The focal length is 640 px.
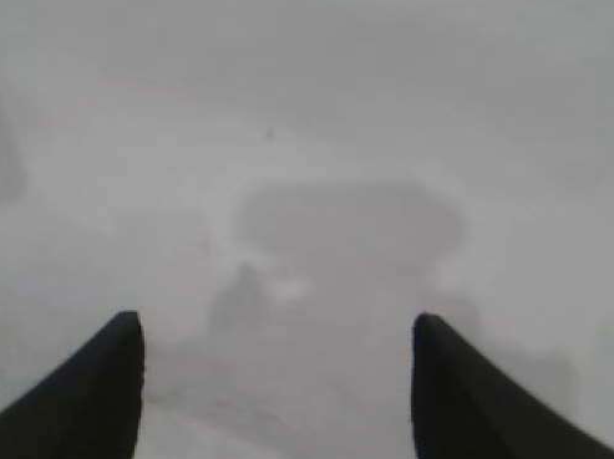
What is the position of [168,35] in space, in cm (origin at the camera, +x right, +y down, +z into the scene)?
(-5.5, -7.8, 25.1)

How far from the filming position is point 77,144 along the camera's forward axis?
0.25 metres

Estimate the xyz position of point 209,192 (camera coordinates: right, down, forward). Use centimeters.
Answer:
(-3.8, -1.4, 24.6)

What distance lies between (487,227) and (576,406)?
2.67 inches

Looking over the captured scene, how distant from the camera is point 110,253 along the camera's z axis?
0.812 ft

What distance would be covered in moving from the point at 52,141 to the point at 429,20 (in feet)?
0.51

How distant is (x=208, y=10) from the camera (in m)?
0.25

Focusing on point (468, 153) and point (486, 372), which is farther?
point (468, 153)

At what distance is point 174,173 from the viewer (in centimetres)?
24.7

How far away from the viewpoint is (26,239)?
0.822 ft

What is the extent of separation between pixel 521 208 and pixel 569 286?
1.26 inches

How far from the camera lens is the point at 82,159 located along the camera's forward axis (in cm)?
25.1

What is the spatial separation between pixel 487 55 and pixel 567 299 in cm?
9.3

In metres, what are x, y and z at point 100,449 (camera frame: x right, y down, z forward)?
(-0.031, 0.032, 0.096)

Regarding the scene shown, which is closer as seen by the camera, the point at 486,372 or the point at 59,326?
the point at 486,372

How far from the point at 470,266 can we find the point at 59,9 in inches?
7.57

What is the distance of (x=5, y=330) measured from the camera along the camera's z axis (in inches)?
9.80

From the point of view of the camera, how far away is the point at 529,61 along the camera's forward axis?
0.784ft

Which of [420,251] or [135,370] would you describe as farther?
[420,251]

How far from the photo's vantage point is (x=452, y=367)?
3.97 inches

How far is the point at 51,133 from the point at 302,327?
126mm
